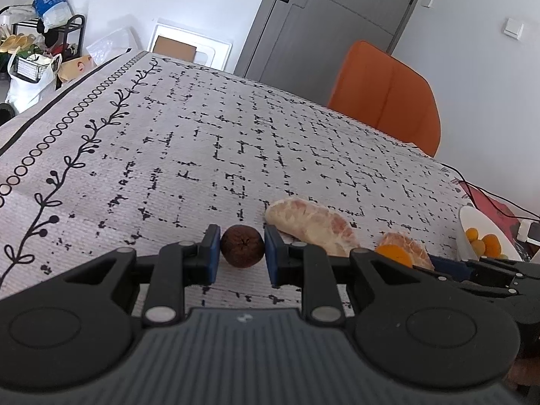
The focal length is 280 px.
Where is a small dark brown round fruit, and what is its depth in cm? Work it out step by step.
Position in the image: (243, 249)
Edge pixels: (232, 226), (252, 266)
Apparent span = √((252 - 232)² + (266 - 226)²) = 45 px
Actual span ≈ 2.2 cm
Distance = focal length × actual span / apparent span = 280 × 2.2 / 45 = 13.7 cm
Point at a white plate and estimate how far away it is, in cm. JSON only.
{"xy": [471, 219], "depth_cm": 30.3}
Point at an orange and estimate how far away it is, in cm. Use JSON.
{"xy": [399, 253], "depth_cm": 18.5}
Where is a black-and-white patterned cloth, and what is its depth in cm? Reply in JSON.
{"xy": [154, 148], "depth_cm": 22.7}
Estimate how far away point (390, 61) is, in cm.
75.3
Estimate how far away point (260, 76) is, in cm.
163.9
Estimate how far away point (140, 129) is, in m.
0.244
